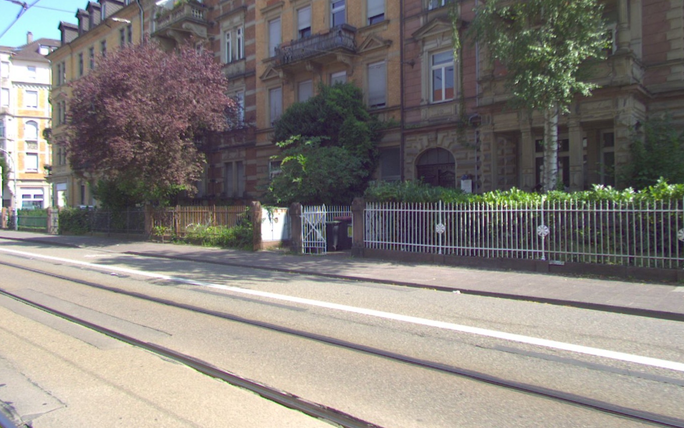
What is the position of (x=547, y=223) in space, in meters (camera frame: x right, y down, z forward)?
(4.58, 0.20, 11.23)

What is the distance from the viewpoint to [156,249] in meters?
16.9

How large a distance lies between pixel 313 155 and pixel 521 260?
9.48m

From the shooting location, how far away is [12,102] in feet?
194

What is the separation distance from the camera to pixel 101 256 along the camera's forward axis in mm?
14752

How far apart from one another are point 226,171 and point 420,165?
13.0 m

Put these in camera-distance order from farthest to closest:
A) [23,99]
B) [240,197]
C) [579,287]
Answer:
1. [23,99]
2. [240,197]
3. [579,287]

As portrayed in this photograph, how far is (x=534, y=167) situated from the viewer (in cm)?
1482

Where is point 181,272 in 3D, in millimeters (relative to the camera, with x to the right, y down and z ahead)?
(-3557, 1267, 10967)

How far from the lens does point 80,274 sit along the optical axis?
35.1 feet

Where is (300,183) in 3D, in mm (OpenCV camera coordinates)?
(-1500, -1074, 17851)

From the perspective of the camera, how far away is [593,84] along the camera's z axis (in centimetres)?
1089

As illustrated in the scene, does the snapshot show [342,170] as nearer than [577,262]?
No

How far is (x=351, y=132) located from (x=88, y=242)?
1211cm

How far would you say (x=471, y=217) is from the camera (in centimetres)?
1222

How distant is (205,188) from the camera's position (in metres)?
28.9

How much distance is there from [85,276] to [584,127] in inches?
522

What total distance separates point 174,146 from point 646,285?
687 inches

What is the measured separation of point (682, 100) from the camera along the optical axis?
534 inches

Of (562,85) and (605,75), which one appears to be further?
(605,75)

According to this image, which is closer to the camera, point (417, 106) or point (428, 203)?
point (428, 203)

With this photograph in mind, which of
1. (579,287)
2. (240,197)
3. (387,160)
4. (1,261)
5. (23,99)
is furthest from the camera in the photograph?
(23,99)

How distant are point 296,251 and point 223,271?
4389mm
